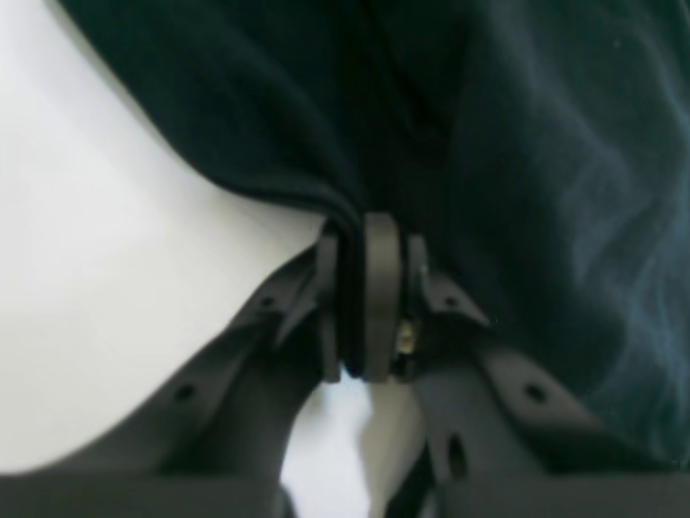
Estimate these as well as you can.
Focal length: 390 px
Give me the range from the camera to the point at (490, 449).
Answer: Approx. 6 cm
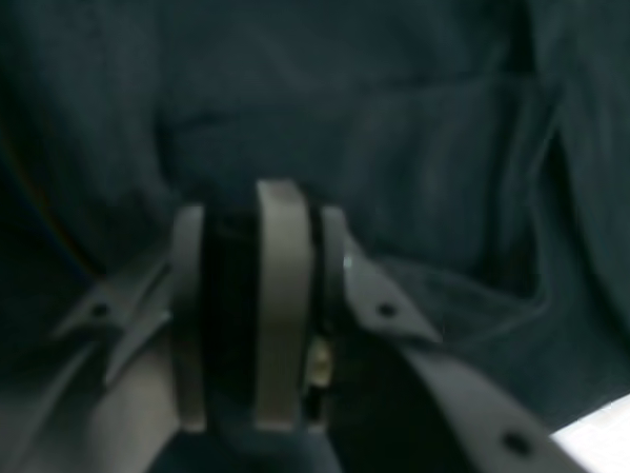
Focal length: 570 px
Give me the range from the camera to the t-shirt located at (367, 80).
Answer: Approx. 18 cm
